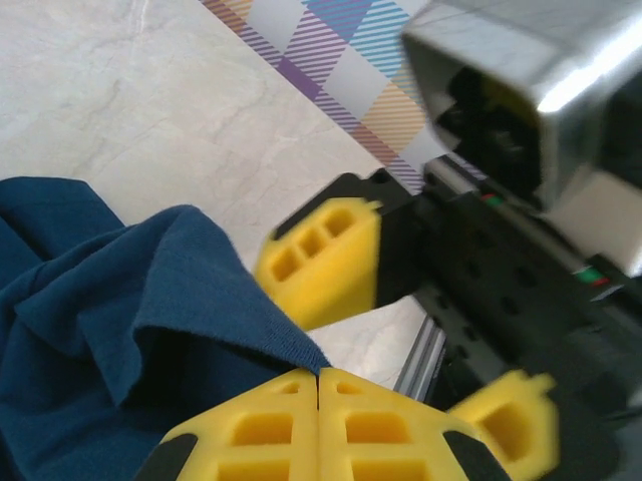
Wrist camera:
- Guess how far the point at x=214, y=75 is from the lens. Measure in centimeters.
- 53.6 centimeters
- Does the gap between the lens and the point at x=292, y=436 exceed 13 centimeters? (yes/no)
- No
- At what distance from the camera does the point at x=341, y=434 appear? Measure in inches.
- 2.5 inches
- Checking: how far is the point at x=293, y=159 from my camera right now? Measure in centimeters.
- 52.2 centimeters
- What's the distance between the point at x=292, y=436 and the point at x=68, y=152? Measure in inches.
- 16.0 inches
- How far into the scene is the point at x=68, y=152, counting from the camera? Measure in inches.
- 14.7 inches
